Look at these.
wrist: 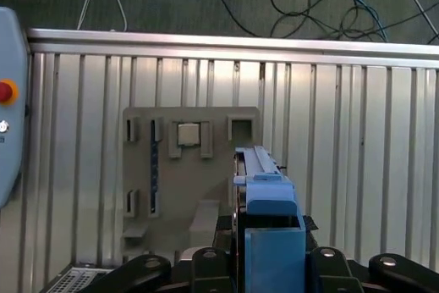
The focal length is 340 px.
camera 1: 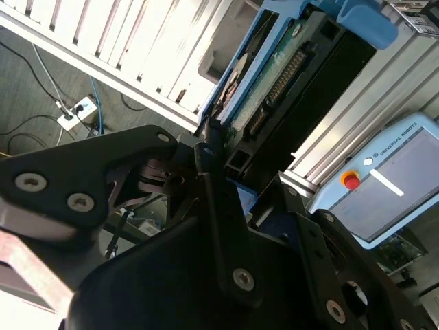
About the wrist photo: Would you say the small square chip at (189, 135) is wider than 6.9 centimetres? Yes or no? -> No
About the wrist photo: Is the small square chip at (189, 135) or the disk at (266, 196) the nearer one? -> The disk
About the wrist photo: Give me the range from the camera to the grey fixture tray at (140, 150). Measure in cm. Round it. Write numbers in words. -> Fifty-one centimetres
